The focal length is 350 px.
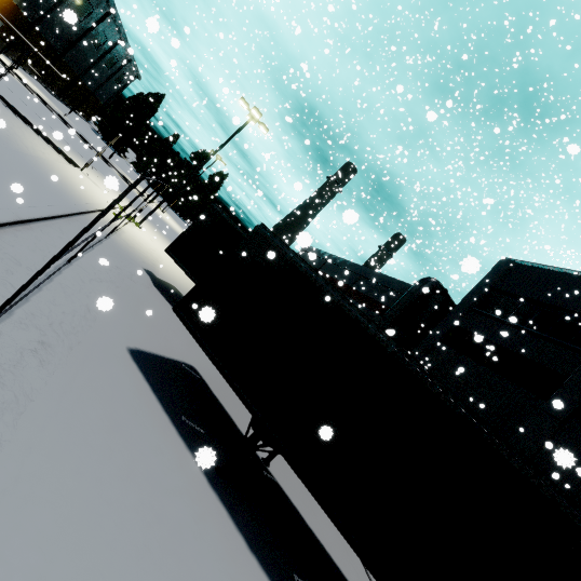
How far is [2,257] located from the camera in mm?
6804

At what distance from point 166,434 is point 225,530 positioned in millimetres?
1943

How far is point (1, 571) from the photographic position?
3.03 meters

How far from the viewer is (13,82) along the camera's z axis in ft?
100

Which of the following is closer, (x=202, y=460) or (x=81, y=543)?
(x=202, y=460)

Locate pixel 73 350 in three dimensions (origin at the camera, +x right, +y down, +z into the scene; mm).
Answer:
(-3844, 1072, 6381)

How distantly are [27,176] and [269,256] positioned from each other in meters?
10.4

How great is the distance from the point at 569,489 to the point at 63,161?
27.3 m

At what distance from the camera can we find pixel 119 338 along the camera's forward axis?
26.6 ft

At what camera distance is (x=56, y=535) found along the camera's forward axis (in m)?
3.58

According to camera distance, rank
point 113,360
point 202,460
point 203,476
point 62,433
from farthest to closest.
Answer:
point 113,360 > point 203,476 > point 62,433 > point 202,460

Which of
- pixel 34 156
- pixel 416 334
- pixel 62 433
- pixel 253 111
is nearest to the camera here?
pixel 62 433

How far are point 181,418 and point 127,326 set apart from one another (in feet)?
9.90

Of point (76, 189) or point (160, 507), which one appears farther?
point (76, 189)

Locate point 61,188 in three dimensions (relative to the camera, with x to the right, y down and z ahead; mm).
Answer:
(-8664, -3868, 13657)

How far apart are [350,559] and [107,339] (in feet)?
25.2

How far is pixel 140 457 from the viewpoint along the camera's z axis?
18.0ft

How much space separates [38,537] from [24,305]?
3967 mm

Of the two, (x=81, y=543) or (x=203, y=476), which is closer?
(x=81, y=543)

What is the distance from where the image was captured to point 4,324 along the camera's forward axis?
17.5ft

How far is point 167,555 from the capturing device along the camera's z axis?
14.4 ft

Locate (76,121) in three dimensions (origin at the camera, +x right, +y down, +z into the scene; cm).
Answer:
(-3007, -2382, 5073)

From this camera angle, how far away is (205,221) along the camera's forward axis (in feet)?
47.2
